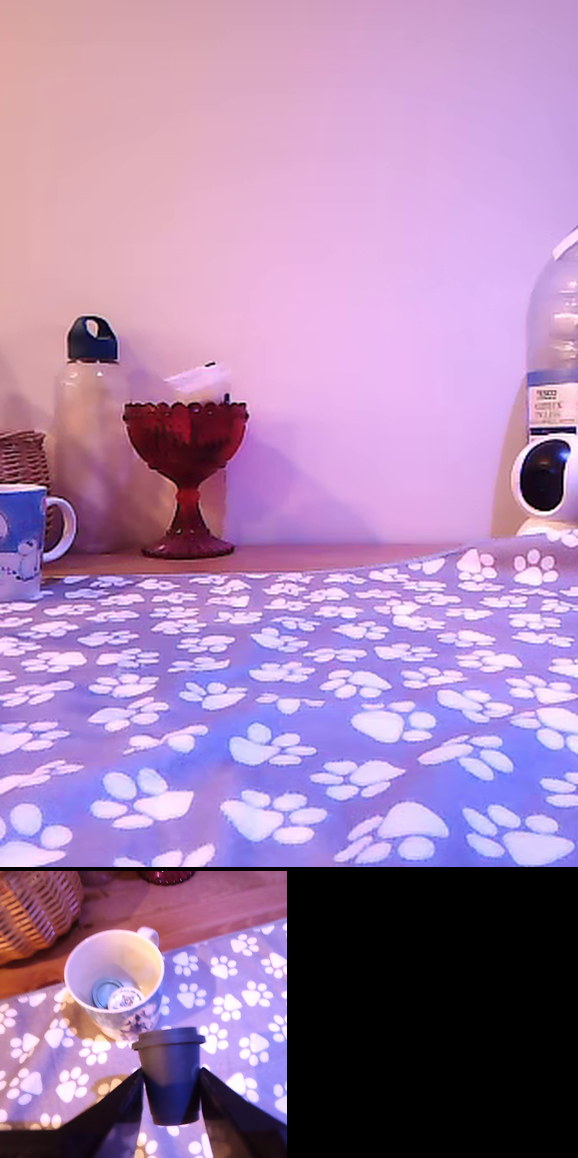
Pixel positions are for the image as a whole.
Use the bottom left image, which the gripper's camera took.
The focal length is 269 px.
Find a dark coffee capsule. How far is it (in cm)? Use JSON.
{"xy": [168, 1068], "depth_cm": 11.2}
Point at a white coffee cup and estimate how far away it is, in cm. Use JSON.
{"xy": [139, 954], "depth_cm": 25.1}
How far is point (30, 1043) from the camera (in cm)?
28.0
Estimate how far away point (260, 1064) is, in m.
0.264
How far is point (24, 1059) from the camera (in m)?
0.272
